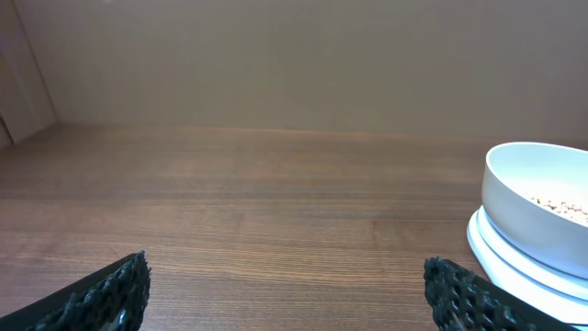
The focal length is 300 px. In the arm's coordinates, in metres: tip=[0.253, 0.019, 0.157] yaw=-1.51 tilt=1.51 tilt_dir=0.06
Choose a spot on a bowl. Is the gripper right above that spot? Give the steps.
Bowl: pixel (539, 169)
Where the gripper would land: below the image
Offset right in the image ≈ 0.290 m
Offset up in the image ≈ 0.233 m
Image right, in the arm's axes = (cos(yaw), sin(yaw)) = (cos(-1.51), sin(-1.51)) = (0.061, -0.998)
Image up, in the arm's axes = (-sin(yaw), cos(yaw)) = (0.998, 0.061)
Move = offset right * image right + offset up * image up = 0.290 * (0.061, -0.998) + 0.233 * (0.998, 0.061) = (0.250, -0.275) m
Goal = tip + move = (0.253, 0.019) + (0.250, -0.275) = (0.503, -0.256) m
Distance to move = sqrt(0.250^2 + (-0.275)^2) = 0.372 m
Lined up (within 0.02 m)? 0.372 >= 0.02, so no
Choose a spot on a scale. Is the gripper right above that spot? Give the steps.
Scale: pixel (552, 290)
Where the gripper would land: below the image
Offset right in the image ≈ 0.230 m
Offset up in the image ≈ 0.105 m
Image right, in the arm's axes = (cos(yaw), sin(yaw)) = (cos(-1.51), sin(-1.51)) = (0.061, -0.998)
Image up, in the arm's axes = (-sin(yaw), cos(yaw)) = (0.998, 0.061)
Move = offset right * image right + offset up * image up = 0.230 * (0.061, -0.998) + 0.105 * (0.998, 0.061) = (0.119, -0.223) m
Goal = tip + move = (0.253, 0.019) + (0.119, -0.223) = (0.372, -0.204) m
Distance to move = sqrt(0.119^2 + (-0.223)^2) = 0.253 m
Lined up (within 0.02 m)? 0.253 >= 0.02, so no
